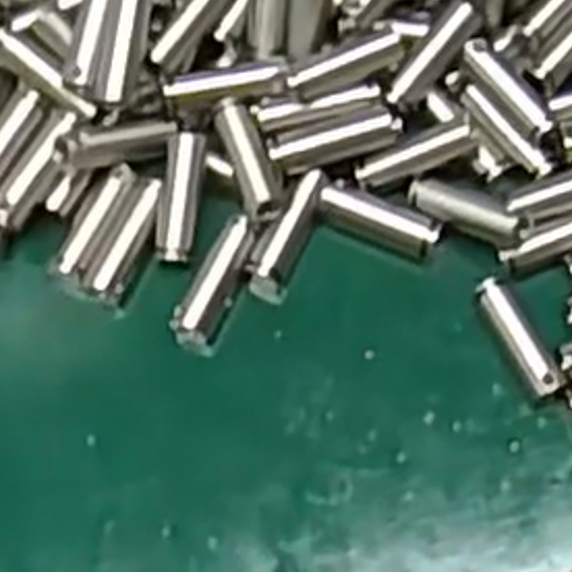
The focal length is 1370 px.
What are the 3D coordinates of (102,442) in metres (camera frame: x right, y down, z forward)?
(-0.034, 0.029, 0.262)

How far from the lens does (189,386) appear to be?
0.864ft

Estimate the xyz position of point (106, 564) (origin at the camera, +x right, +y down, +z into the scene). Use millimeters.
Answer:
(-32, 50, 254)

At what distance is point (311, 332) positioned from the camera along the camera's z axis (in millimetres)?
265

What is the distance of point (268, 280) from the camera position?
0.877 feet

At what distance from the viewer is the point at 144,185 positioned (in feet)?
0.90

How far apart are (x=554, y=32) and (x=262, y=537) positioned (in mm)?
113

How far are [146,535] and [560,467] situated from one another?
0.250ft

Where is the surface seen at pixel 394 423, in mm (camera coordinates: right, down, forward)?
(20, 26, 257)

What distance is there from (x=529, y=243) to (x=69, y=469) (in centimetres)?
9.5

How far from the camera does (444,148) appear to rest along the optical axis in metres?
0.26

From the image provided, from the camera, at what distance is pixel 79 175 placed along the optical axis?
0.27 metres

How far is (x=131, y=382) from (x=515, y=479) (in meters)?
0.07

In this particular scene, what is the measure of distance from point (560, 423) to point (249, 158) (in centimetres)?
7.7

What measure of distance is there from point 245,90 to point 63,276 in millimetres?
50

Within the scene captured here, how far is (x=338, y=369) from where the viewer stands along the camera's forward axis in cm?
26.2

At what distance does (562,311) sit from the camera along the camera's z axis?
0.26m

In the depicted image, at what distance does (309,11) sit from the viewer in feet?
0.88
